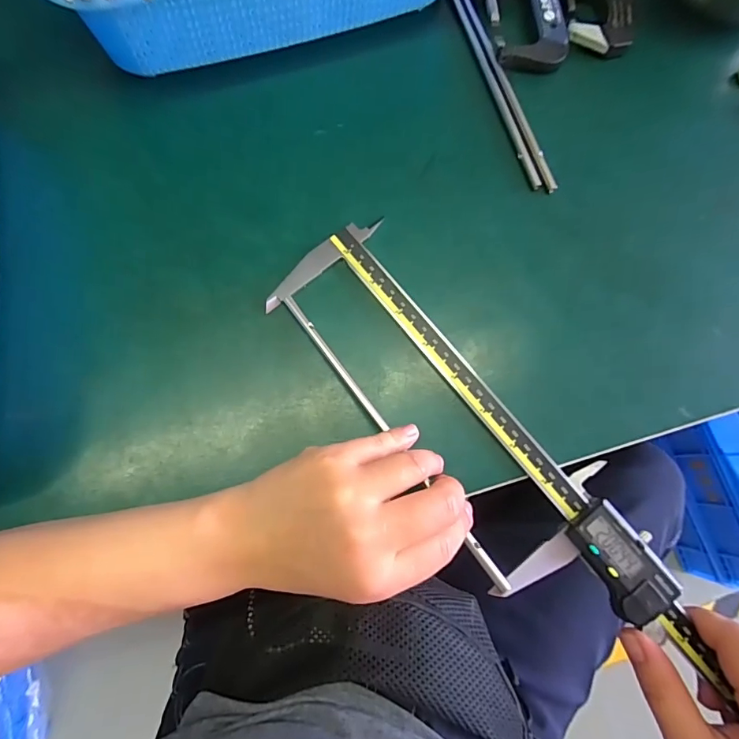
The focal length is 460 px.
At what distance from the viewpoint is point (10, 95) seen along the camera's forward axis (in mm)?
317

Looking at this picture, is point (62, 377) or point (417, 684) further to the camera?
point (417, 684)

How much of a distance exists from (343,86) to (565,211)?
175 mm

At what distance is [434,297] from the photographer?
28.8 cm

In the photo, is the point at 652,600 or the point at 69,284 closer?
the point at 652,600

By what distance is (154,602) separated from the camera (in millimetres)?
204

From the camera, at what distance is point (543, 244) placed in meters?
0.302

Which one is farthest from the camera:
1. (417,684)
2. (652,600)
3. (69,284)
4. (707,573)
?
(707,573)

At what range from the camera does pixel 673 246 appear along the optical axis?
0.304 metres

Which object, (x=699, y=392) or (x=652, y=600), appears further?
(x=699, y=392)

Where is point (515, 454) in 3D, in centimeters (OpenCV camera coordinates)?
(8.2, 4.8, 26.8)

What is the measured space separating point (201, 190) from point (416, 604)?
0.325 meters

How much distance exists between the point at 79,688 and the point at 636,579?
0.968m

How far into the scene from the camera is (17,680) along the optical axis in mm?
738

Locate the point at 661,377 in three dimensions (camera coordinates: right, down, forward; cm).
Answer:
(17.2, 0.4, 28.6)

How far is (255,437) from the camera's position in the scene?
0.875 ft

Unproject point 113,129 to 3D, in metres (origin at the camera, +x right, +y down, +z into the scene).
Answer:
(-0.188, -0.176, 0.319)

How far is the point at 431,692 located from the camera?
31.5cm

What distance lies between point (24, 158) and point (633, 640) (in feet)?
1.576

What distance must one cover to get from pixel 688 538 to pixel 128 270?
3.512 feet

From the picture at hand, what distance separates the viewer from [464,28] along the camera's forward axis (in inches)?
12.92

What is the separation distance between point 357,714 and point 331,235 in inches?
12.11

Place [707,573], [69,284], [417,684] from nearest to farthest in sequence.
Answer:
[69,284] < [417,684] < [707,573]
